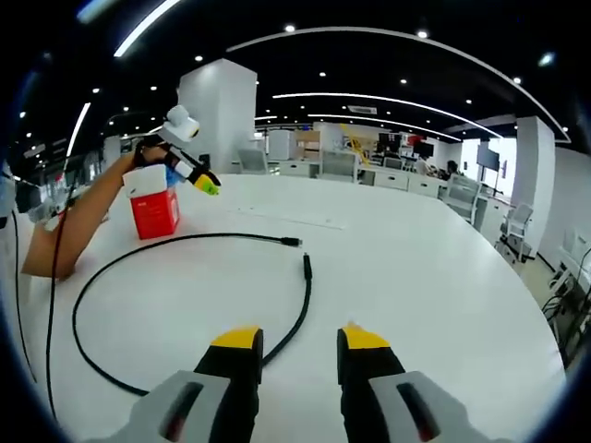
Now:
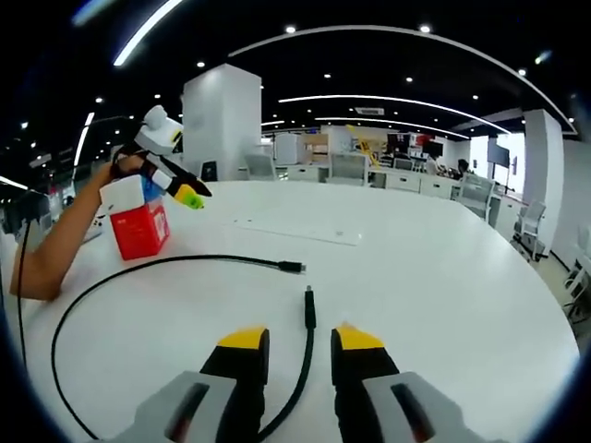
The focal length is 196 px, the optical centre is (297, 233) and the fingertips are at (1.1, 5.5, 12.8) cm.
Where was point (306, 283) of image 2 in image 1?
[303, 252]
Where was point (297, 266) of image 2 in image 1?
[296, 241]
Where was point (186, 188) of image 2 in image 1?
[205, 178]
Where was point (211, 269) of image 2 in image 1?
[221, 246]
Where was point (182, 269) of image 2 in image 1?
[195, 246]
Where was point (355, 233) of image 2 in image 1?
[345, 222]
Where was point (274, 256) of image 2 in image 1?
[276, 234]
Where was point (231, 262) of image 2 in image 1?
[240, 238]
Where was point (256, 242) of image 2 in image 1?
[259, 224]
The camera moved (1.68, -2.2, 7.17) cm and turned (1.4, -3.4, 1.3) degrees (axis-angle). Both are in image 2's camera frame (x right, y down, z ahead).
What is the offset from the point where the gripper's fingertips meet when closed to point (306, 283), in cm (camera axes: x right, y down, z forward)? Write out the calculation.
Same point in image 1: (303, 252)
Lens distortion: too large to triangulate
Depth: about 22.4 cm
Right of the camera: about 1.0 cm
Down from the camera: about 5.9 cm
From the fingertips = (right, down, depth) - fingertips = (1.0, 5.9, 22.4) - (1.1, 5.5, 12.8) = (-0.1, 0.4, 9.6) cm
Between the fingers? no
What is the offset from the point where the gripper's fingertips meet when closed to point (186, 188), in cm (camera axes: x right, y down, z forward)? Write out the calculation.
Same point in image 1: (205, 178)
Lens distortion: too large to triangulate
Depth: about 26.3 cm
Right of the camera: about -17.2 cm
Down from the camera: about -7.0 cm
From the fingertips = (right, down, depth) - fingertips = (-17.2, -7.0, 26.3) - (1.1, 5.5, 12.8) = (-18.3, -12.5, 13.5) cm
Between the fingers? no
